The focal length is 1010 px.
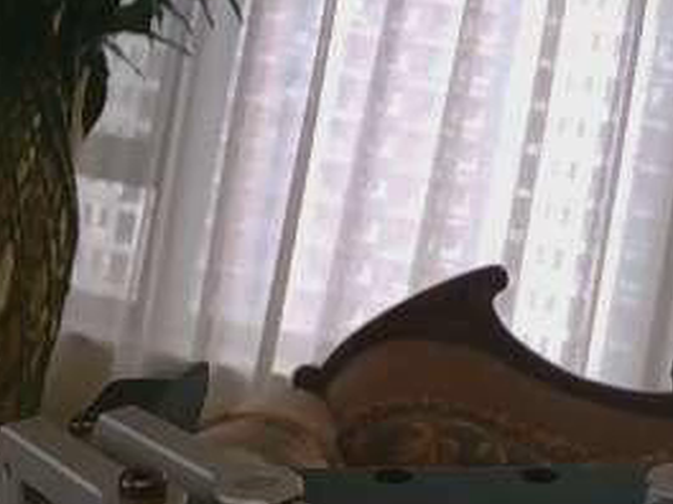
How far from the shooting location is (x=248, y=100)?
8.488 feet

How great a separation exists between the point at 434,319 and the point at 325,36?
0.933 metres

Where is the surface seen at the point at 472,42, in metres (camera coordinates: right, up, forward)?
(0.345, 0.531, 2.486)

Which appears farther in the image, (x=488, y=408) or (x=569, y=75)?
(x=569, y=75)

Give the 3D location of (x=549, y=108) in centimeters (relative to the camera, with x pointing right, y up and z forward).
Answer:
(53.3, 36.0, 246.5)

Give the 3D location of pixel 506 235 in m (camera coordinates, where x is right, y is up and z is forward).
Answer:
(0.424, 0.044, 2.496)

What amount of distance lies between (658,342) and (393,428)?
1.003 m

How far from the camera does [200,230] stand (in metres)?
2.624

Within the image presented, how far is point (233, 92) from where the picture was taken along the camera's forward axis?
2594 millimetres

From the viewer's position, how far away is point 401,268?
8.332 feet

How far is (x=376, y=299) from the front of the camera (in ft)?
8.307

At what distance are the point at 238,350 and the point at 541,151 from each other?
3.016ft

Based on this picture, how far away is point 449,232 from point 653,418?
2.740 feet

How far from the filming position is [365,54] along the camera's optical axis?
99.63 inches

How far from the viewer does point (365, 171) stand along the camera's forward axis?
2.544 metres

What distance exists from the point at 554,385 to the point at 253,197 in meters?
1.016

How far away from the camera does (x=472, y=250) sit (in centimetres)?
249.8

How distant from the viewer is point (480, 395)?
1.870 metres

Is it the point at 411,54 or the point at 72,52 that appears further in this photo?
the point at 411,54

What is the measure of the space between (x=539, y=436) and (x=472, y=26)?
1157mm
